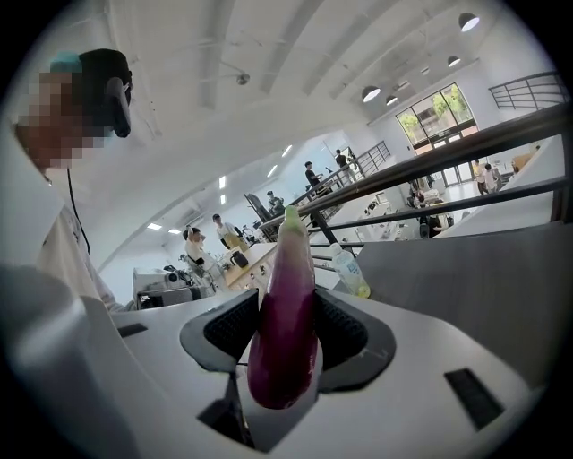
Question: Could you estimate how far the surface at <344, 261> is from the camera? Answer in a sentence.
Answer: Along the camera's viewing axis, the surface at <344, 261> is 13.4 inches out.

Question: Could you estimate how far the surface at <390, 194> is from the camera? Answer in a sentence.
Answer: Along the camera's viewing axis, the surface at <390, 194> is 214.4 inches out.

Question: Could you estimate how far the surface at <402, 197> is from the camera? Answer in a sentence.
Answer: Along the camera's viewing axis, the surface at <402, 197> is 220.5 inches out.

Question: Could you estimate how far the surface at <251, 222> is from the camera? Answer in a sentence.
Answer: Along the camera's viewing axis, the surface at <251, 222> is 292.4 inches out.

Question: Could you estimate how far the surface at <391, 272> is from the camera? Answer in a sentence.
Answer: Along the camera's viewing axis, the surface at <391, 272> is 15.3 inches out.

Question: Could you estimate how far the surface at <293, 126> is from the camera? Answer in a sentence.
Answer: Along the camera's viewing axis, the surface at <293, 126> is 113.3 inches out.

